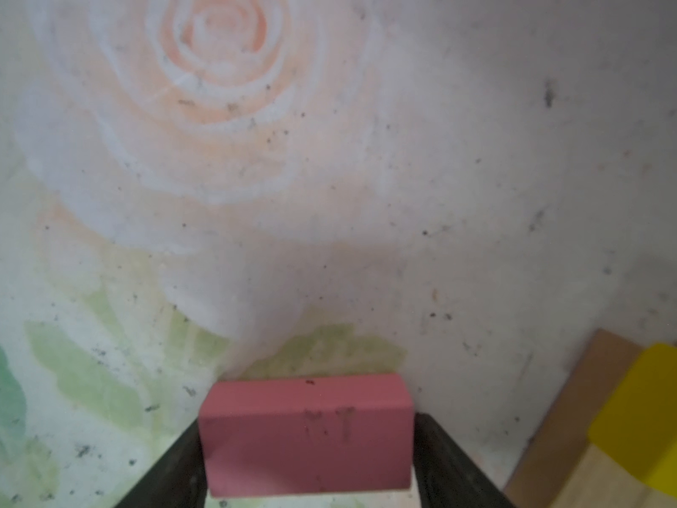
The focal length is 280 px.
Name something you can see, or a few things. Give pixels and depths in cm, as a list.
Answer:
- pink block (306, 435): 7.8 cm

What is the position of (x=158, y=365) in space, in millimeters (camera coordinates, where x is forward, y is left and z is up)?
(86, 58, -34)

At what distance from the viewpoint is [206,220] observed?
8.0 cm

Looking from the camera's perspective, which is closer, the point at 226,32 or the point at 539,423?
the point at 226,32

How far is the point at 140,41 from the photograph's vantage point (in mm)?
71

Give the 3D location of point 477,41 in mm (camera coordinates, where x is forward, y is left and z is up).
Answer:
(79, -35, 50)

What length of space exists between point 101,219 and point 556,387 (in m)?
0.150

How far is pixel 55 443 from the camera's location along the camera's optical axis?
0.287 ft

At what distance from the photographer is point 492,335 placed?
9.3cm

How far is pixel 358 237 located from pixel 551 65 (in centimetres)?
6.4

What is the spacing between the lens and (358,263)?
0.281ft

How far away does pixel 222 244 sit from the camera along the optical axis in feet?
0.267

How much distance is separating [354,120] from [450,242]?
0.042 meters

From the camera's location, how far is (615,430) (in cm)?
7.9

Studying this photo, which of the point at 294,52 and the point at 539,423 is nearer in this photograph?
the point at 294,52

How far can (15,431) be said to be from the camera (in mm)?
86
